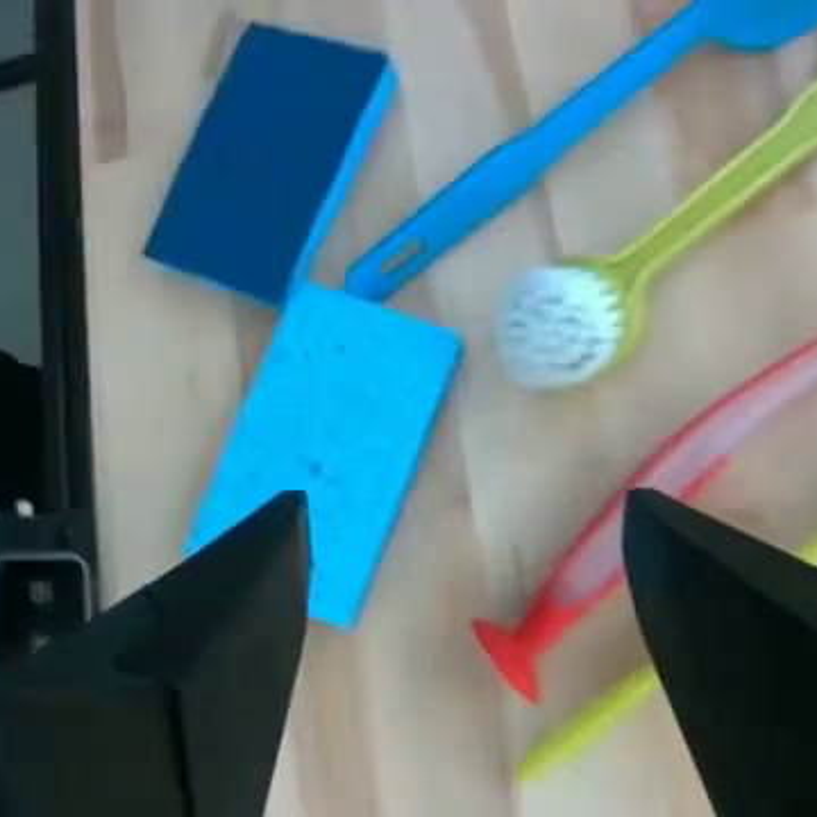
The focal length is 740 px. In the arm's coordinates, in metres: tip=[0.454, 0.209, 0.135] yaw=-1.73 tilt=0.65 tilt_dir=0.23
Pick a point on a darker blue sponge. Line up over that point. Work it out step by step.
Darker blue sponge: at (268, 157)
Where the gripper would land: (560, 562)
Offset right in the image ≈ -0.103 m
Offset up in the image ≈ 0.151 m
Image right, in the arm's axes = (cos(yaw), sin(yaw)) = (cos(-1.73), sin(-1.73)) = (-0.159, -0.987)
Image up, in the arm's axes = (-sin(yaw), cos(yaw)) = (0.987, -0.159)
Move = offset right × image right + offset up × image up = -0.103 × (-0.159, -0.987) + 0.151 × (0.987, -0.159) = (0.165, 0.078) m
Goal = tip + move = (0.454, 0.209) + (0.165, 0.078) = (0.619, 0.287) m
Distance to move = √(0.165² + 0.078²) = 0.183 m
Lined up before the move (within 0.02 m)? 0.183 ≥ 0.02, so no
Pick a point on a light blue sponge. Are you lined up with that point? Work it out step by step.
Light blue sponge: at (327, 464)
Where the gripper would land: (560, 562)
Offset right in the image ≈ -0.075 m
Offset up in the image ≈ 0.033 m
Image right, in the arm's axes = (cos(yaw), sin(yaw)) = (cos(-1.73), sin(-1.73)) = (-0.159, -0.987)
Image up, in the arm's axes = (-sin(yaw), cos(yaw)) = (0.987, -0.159)
Move = offset right × image right + offset up × image up = -0.075 × (-0.159, -0.987) + 0.033 × (0.987, -0.159) = (0.044, 0.069) m
Goal = tip + move = (0.454, 0.209) + (0.044, 0.069) = (0.498, 0.278) m
Distance to move = √(0.044² + 0.069²) = 0.082 m
Lined up (within 0.02 m)? 0.082 ≥ 0.02, so no
